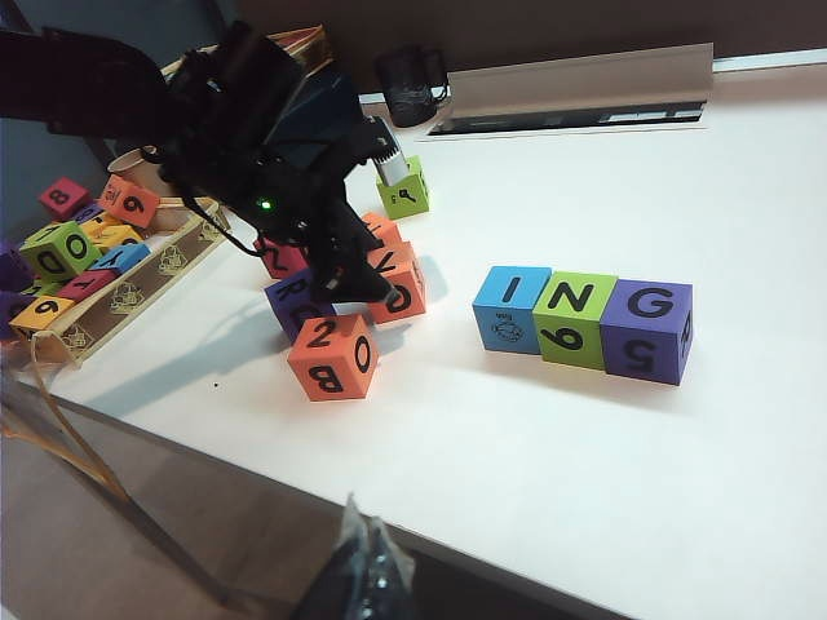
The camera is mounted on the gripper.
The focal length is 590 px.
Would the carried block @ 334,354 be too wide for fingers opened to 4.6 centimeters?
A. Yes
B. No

A.

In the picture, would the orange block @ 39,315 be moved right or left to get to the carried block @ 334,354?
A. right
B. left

A.

